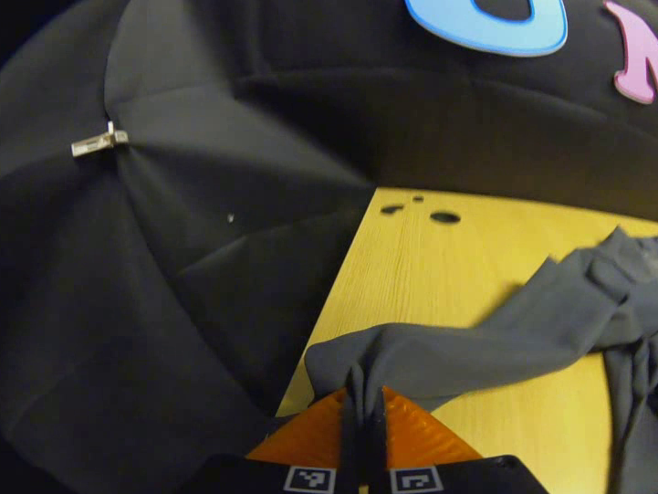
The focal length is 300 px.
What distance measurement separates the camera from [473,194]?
53.7cm

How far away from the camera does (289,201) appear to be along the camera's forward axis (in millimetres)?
552

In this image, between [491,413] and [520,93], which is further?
[520,93]

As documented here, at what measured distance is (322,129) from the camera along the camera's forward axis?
494 mm

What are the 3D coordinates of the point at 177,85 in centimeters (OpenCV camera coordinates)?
(-26.6, -31.1, 37.5)

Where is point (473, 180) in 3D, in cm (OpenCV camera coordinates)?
(27.9, -15.4, 51.2)

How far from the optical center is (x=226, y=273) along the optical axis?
531 millimetres

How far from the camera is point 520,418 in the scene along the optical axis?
15.0 centimetres

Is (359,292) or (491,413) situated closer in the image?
(491,413)

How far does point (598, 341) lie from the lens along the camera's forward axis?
0.585ft

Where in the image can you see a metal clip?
(99,142)

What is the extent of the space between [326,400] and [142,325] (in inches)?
15.95

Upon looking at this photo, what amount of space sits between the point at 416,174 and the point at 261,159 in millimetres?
296

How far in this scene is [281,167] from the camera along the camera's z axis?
0.52 m

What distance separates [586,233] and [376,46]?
528 millimetres

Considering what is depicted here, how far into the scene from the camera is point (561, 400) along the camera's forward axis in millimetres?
150

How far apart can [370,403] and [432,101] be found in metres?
0.49

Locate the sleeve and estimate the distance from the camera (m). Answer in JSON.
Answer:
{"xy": [503, 338], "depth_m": 0.202}

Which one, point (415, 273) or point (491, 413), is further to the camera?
point (415, 273)
